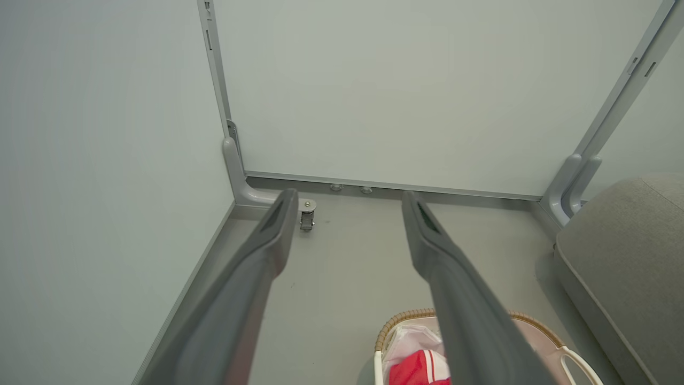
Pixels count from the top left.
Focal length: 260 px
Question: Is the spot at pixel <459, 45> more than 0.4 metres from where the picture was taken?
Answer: Yes

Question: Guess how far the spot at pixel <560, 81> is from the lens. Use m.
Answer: 0.575 metres

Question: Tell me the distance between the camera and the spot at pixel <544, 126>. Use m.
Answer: 0.641 metres

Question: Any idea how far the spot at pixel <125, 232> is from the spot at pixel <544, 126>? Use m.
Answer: 0.858 metres

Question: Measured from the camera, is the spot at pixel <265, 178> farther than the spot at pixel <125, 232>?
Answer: Yes

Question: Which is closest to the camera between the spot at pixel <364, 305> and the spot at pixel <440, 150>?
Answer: The spot at pixel <364, 305>

